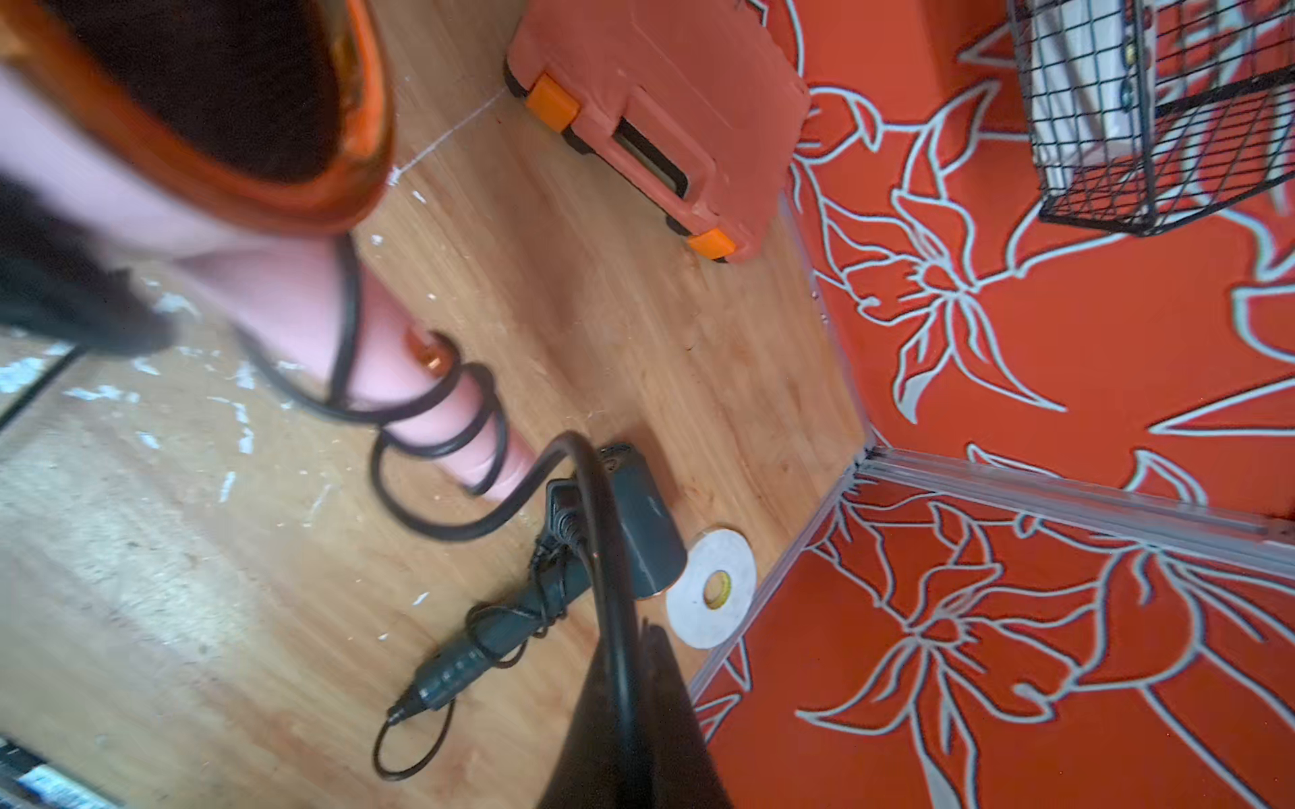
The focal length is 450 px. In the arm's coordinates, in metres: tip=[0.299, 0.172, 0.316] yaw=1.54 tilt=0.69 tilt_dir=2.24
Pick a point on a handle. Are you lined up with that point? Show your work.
Handle: at (433, 419)
Where the gripper would land if lowered straight down: (427, 448)
Offset right in the image: about -0.024 m
Offset up in the image: about 0.038 m
Image right, in the arm's axes = (cos(yaw), sin(yaw)) = (cos(1.54), sin(1.54)) = (0.031, 1.000)
Image up, in the arm's axes = (-sin(yaw), cos(yaw)) = (-1.000, 0.031)
Move = offset right * image right + offset up * image up = -0.024 * (0.031, 1.000) + 0.038 * (-1.000, 0.031) = (-0.039, -0.023) m
Target = tip + move = (0.299, 0.172) + (-0.039, -0.023) = (0.260, 0.149) m
Length of the move = sqrt((-0.039)^2 + (-0.023)^2) = 0.045 m
Lined up (within 0.02 m)? 0.045 >= 0.02, so no
